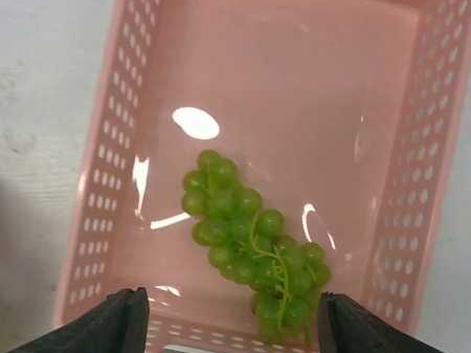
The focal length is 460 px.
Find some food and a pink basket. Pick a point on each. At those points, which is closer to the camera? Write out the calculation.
Food: at (260, 259), depth ≈ 31.0 cm
Pink basket: at (324, 70), depth ≈ 34.6 cm
Compare the depths: 31.0 < 34.6
Closer: food
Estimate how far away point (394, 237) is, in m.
0.31
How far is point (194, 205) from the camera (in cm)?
31.5
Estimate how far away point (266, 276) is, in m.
0.31
